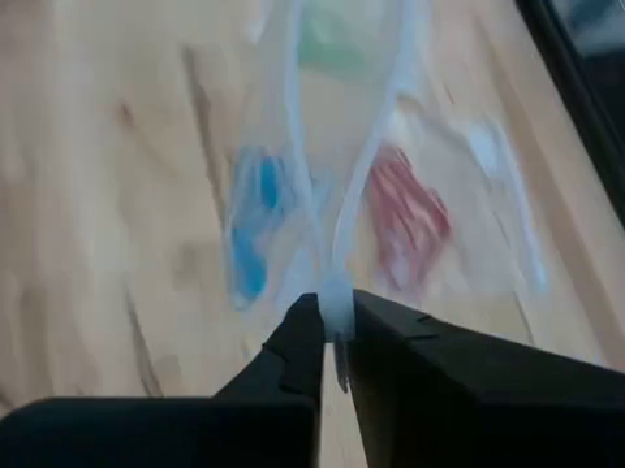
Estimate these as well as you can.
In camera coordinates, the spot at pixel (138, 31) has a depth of 0.329 metres.
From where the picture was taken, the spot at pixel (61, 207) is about 0.271 metres away.
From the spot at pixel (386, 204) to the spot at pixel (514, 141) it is 0.157 metres.
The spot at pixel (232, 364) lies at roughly 0.270 metres from the camera.
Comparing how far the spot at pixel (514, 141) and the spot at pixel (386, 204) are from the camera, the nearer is the spot at pixel (386, 204).
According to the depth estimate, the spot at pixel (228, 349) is 0.273 metres from the camera.
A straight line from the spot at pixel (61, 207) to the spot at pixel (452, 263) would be 0.288 metres long.
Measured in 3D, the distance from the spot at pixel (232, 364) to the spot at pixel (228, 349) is 0.010 metres.
